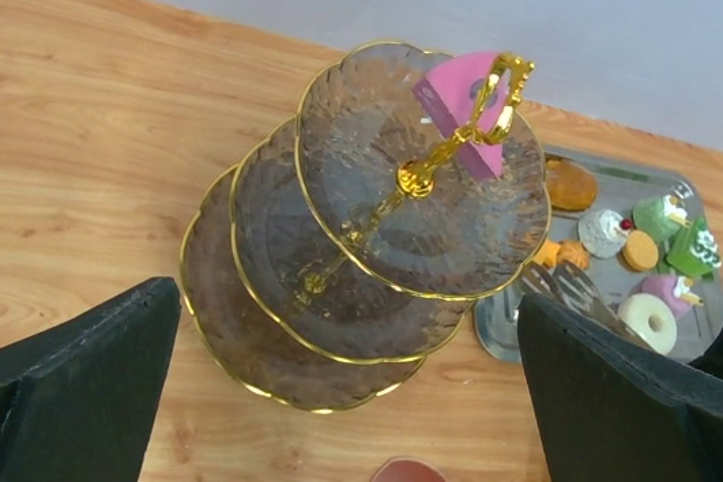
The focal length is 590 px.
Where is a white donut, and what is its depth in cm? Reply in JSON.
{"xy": [646, 315], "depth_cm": 62.3}
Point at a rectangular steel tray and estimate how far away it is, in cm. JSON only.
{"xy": [629, 180], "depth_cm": 73.3}
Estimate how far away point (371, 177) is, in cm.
33.1
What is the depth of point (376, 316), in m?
0.385
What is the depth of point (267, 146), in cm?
41.5
